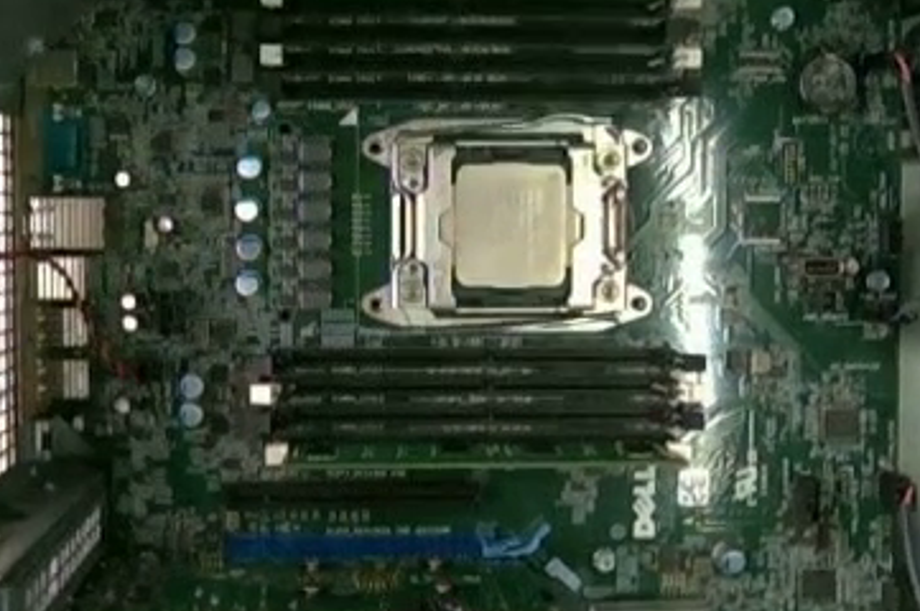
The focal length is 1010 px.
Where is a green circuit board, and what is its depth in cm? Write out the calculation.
Location: (248, 207)
Endpoints: (86, 356), (896, 362)
Apparent size = sqrt((896 - 86)**2 + (362 - 356)**2) = 810 px
Physical size ~ 29.1 cm
Depth = focal length * physical size / apparent size = 1010 * 29.1 / 810 = 36.3 cm
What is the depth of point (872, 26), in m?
0.363
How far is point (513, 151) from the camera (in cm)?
35.5
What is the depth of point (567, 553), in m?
0.363
